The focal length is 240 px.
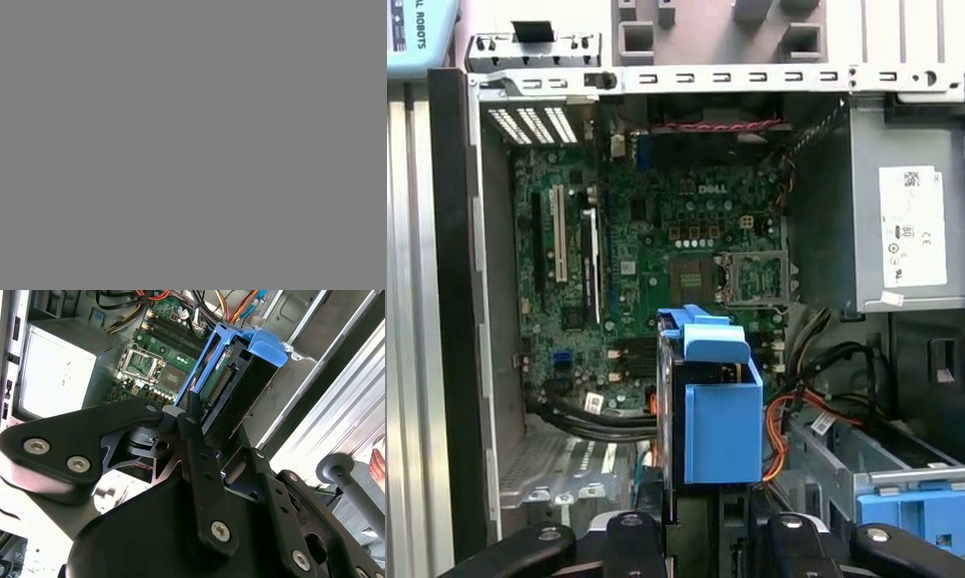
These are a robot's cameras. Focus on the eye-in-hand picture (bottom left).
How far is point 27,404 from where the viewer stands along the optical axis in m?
0.31

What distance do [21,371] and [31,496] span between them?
0.29m

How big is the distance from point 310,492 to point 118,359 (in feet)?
1.18

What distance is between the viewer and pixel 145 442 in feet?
0.37

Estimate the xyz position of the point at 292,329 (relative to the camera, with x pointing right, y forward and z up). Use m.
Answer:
(0.170, 0.399, 0.175)

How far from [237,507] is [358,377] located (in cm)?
47.5

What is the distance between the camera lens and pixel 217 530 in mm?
65

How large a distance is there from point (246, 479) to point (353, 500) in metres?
0.47

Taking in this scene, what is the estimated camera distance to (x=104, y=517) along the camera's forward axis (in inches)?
2.43

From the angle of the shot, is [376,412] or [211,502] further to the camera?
[376,412]

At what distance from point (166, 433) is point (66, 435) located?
45 mm

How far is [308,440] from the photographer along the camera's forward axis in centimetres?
50.2

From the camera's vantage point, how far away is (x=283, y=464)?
53.2 cm

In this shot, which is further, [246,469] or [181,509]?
[246,469]

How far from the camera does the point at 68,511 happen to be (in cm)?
6.7

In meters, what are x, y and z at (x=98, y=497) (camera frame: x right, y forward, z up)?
(-0.224, 0.573, -0.157)

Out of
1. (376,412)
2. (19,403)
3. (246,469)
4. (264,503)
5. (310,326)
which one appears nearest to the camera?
(264,503)

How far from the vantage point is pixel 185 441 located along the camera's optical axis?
0.10 meters

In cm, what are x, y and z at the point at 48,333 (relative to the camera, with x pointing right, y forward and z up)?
(-16.4, 27.0, 11.4)

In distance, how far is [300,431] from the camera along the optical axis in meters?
0.49

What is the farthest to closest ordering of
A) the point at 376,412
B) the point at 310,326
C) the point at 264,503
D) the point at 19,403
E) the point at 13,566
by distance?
the point at 13,566 > the point at 376,412 > the point at 310,326 > the point at 19,403 > the point at 264,503
